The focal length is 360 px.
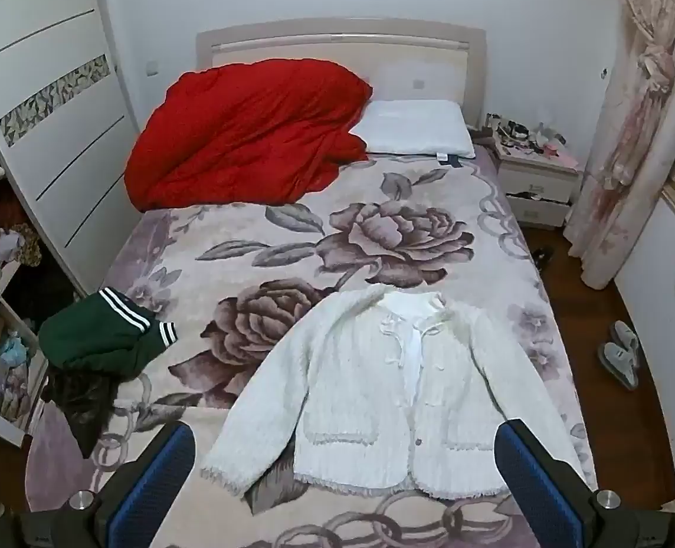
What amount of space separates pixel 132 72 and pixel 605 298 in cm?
281.6

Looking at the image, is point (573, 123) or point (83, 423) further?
point (573, 123)

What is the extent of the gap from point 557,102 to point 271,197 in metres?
1.611

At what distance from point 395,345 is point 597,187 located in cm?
136.7

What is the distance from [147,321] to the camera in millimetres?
841

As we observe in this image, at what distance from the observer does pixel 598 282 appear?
1485 mm

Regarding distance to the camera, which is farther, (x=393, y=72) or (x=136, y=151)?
(x=393, y=72)

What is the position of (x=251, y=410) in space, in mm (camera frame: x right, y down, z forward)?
(-176, 273, 685)

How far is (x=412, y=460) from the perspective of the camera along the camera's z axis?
0.629 m

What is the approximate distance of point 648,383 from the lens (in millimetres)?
1142

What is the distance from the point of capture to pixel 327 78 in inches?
51.12

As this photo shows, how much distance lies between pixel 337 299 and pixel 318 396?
0.246 meters

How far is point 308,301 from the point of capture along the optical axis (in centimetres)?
92.7

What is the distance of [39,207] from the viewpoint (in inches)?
45.46

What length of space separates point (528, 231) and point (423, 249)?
110.3 cm

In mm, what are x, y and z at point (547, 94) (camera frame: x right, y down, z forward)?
(1103, -1001, 1533)

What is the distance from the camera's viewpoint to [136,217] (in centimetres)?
189.1

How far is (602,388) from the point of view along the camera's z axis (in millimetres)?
1168

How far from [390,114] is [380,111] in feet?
0.163

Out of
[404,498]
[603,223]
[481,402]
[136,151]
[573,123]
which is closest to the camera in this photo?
[404,498]

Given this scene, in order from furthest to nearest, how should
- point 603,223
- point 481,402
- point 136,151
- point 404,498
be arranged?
point 603,223, point 136,151, point 481,402, point 404,498

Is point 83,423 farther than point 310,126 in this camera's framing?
No

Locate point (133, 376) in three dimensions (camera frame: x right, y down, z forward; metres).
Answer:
(-0.511, 0.241, 0.774)
